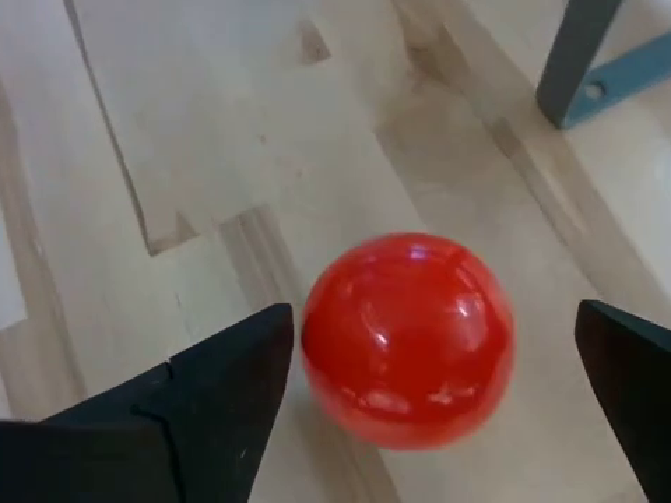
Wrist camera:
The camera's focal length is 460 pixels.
Give your best guess for how wide the red ball is. In centimetres, please. Roughly is fine. Digits only.
5
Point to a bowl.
not in view
